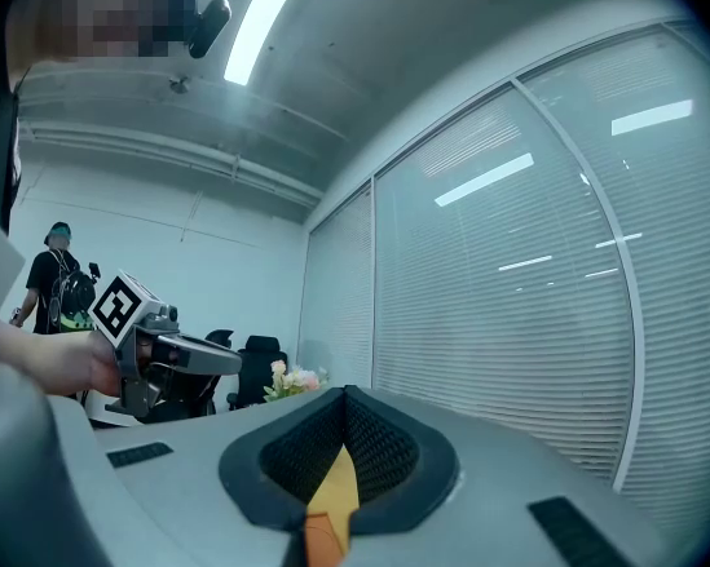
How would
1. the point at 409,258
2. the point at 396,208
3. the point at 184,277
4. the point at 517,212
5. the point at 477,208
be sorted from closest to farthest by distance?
the point at 517,212 → the point at 477,208 → the point at 409,258 → the point at 396,208 → the point at 184,277

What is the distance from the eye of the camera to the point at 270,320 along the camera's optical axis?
1.968 meters

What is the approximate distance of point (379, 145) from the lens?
1.418m

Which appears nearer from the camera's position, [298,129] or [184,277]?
[184,277]

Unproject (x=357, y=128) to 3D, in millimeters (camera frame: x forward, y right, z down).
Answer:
(1805, 47, -1669)

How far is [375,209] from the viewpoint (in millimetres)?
1312

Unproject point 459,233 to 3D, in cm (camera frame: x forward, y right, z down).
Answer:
(79.6, 45.8, -22.2)

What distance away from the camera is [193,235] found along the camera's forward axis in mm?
1666

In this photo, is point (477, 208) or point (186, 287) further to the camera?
point (186, 287)

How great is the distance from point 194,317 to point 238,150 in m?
1.975

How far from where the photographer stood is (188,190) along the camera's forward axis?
5.532 ft

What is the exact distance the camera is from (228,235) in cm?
189.5

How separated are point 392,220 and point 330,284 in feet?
2.406

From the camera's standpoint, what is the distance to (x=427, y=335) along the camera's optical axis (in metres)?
0.827

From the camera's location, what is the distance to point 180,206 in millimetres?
1614

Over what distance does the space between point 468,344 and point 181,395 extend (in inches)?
32.58

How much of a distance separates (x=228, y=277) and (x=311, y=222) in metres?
1.110

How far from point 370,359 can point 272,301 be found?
4.676 feet

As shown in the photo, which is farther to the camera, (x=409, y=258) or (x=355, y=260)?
(x=355, y=260)

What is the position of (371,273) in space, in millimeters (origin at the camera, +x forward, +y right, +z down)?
(1188, 103, -63)

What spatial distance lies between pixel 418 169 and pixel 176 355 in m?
1.316

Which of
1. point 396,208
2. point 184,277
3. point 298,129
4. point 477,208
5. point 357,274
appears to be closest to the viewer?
point 477,208

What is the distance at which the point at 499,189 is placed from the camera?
2.182 feet
